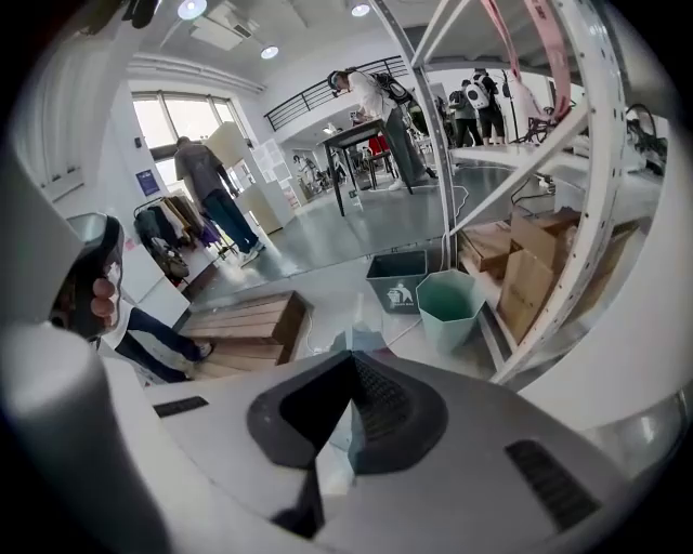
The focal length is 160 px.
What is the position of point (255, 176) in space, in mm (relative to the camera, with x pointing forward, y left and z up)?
(2049, 1436, 1392)

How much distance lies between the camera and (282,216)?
2.537 m

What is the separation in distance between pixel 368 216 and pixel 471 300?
0.993 metres

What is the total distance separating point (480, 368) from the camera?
461 millimetres

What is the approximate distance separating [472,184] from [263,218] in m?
2.810

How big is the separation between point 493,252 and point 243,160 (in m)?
2.940

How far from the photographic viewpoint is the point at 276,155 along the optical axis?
3.401 m

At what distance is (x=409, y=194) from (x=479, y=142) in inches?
138.93

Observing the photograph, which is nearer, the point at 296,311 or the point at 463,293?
the point at 463,293

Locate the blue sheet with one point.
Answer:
(354, 340)

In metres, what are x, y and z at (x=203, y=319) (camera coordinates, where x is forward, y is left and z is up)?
(1.279, 1.495, -0.508)

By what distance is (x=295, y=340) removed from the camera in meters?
0.939

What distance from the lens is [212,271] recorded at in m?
2.266

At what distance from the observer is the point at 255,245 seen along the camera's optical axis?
1891 mm

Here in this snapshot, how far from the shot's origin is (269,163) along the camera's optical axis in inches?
138.77

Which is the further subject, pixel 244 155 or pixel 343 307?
pixel 244 155

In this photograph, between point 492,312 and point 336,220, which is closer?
point 492,312

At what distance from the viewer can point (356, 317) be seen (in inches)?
36.13
